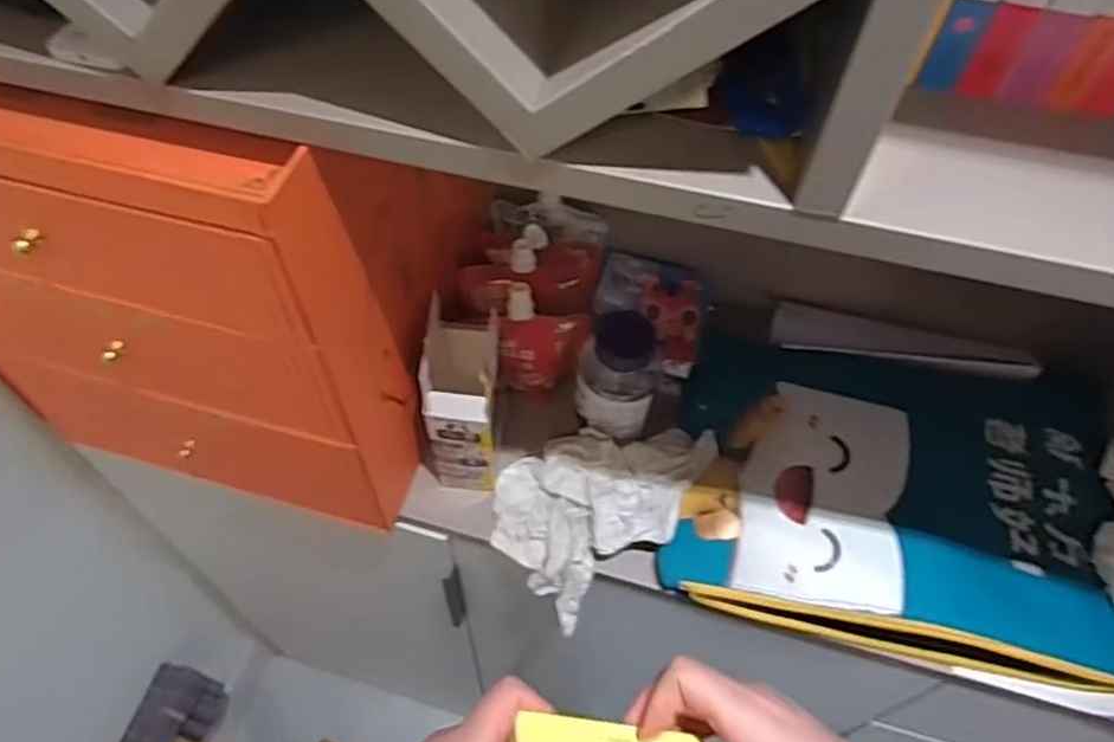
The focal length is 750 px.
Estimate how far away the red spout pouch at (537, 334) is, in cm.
61.4
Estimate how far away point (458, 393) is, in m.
0.557
